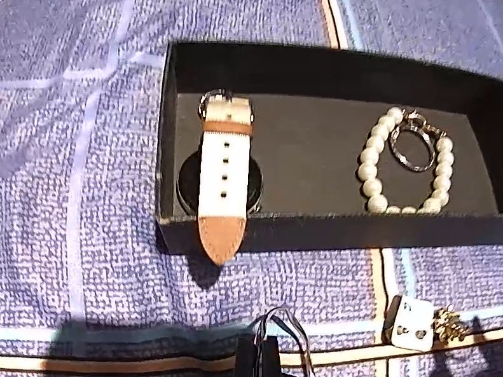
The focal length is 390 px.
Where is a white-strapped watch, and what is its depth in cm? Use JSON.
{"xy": [226, 116], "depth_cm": 13.4}
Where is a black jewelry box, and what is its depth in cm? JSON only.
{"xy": [317, 101], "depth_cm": 21.3}
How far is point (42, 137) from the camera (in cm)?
17.5
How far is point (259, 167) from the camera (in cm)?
18.9
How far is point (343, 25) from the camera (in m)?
0.240
